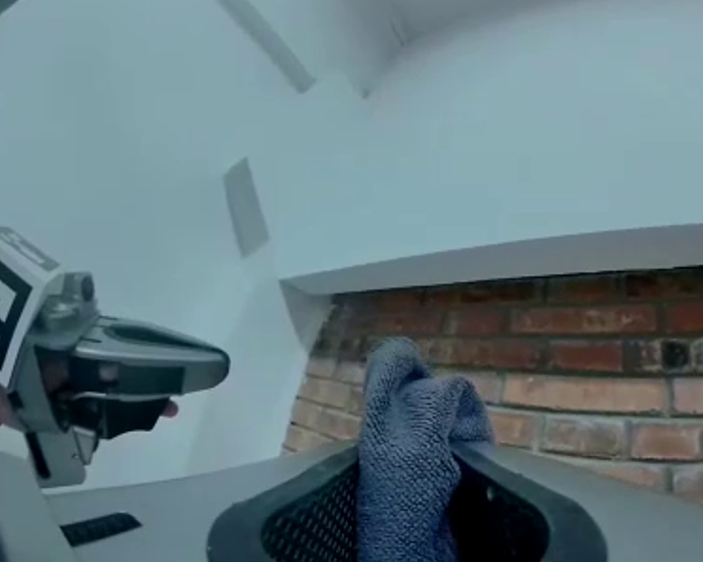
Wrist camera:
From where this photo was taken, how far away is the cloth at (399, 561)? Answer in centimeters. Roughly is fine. 7
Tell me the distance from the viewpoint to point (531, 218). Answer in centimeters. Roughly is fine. 34
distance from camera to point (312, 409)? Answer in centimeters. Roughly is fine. 62
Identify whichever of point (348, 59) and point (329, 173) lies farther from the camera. point (348, 59)
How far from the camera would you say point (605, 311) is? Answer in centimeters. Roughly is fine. 33
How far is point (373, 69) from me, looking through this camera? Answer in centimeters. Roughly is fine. 126
